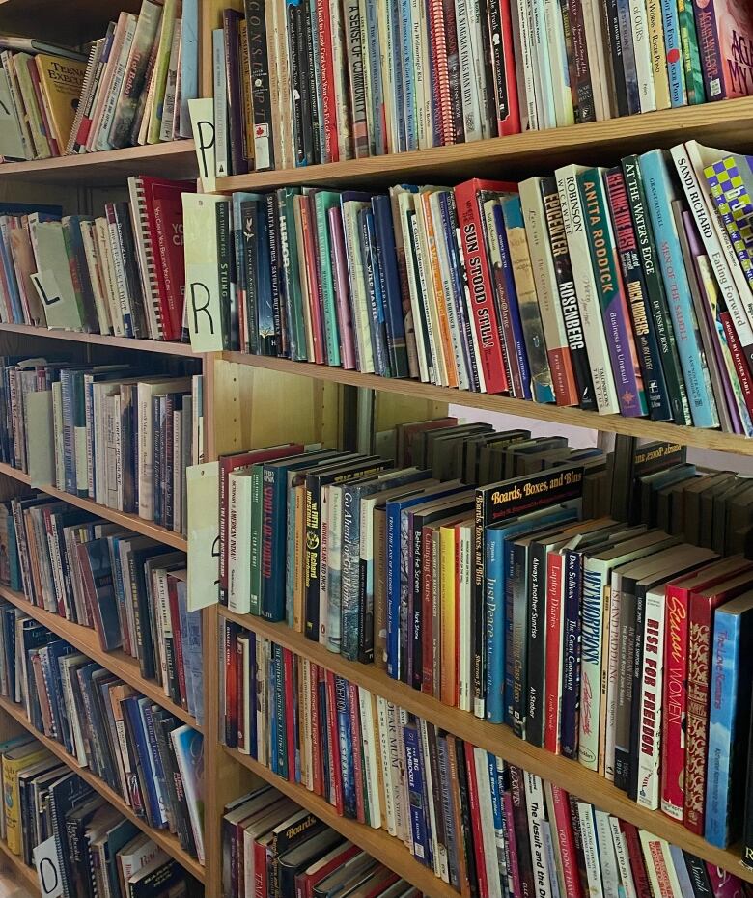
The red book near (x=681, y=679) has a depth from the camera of 1.163 metres.
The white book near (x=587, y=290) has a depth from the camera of 1.176 metres.
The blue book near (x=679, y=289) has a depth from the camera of 1.115 metres.
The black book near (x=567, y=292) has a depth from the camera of 1.198 metres.
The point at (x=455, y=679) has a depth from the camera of 1.376 metres.
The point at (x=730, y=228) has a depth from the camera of 1.077 metres.
